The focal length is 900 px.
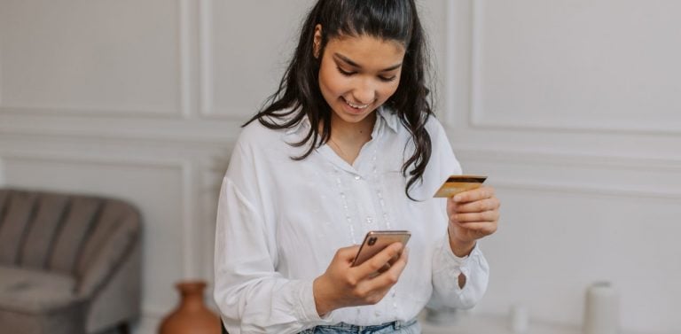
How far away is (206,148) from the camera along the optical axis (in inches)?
154

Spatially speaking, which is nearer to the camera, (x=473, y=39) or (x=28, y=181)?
(x=473, y=39)

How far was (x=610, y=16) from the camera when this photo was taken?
3049 mm

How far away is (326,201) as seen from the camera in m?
1.64

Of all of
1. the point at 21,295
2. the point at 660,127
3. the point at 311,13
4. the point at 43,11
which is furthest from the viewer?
the point at 43,11

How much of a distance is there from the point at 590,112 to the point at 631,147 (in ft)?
0.59

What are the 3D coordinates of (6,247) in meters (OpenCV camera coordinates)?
(-1.53, 0.37, 4.15)

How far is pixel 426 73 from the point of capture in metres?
1.84

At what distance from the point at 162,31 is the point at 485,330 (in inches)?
74.9

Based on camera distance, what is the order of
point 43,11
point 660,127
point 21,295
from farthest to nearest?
point 43,11, point 21,295, point 660,127

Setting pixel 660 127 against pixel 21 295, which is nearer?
pixel 660 127

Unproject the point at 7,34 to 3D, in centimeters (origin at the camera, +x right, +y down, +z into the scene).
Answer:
(-161, -64, 438)

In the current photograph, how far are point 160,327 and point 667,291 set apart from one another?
6.48 feet

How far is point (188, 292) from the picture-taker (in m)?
3.68

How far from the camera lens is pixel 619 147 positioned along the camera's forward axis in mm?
3088

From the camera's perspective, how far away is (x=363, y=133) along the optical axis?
1.72 m

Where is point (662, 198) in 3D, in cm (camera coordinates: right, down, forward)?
(109, 11, 305)

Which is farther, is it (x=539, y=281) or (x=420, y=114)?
(x=539, y=281)

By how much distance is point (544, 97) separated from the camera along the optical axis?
3.19 meters

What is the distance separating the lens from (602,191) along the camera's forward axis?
3.12 m

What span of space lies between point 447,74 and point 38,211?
2.03 meters

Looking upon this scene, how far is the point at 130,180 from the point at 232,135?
0.63 meters

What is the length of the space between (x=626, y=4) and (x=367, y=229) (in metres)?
1.78
